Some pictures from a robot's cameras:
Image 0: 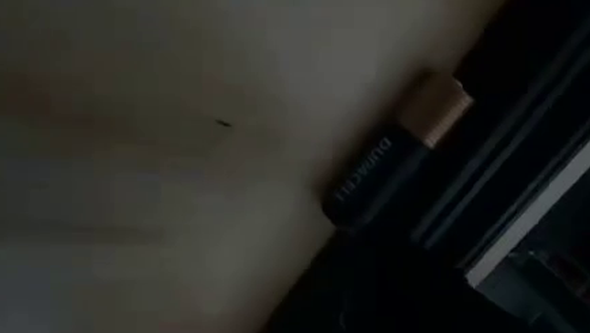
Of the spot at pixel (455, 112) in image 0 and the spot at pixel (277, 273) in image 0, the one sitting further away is the spot at pixel (277, 273) in image 0.
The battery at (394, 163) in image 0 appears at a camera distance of 11.4 centimetres.
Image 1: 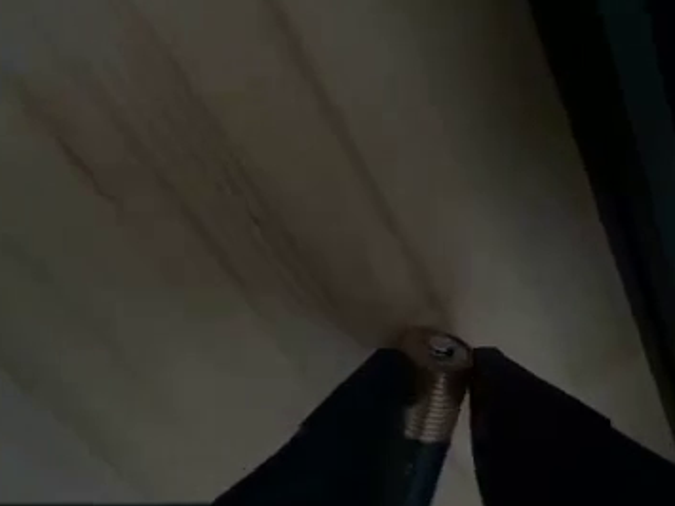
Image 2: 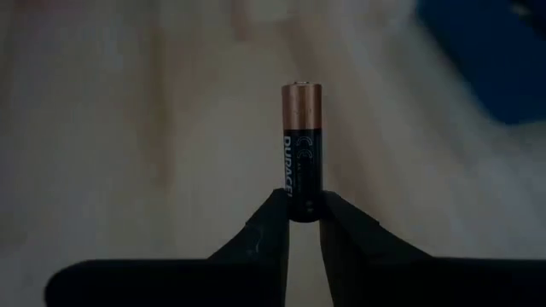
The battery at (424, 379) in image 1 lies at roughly 11.3 centimetres from the camera.
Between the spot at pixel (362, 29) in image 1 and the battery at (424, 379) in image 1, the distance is 6.2 centimetres.
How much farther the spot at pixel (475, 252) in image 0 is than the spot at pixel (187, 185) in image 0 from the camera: 6.4 centimetres.
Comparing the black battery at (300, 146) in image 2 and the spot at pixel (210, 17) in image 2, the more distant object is the spot at pixel (210, 17) in image 2.
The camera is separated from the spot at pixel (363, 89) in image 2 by 24.7 centimetres.
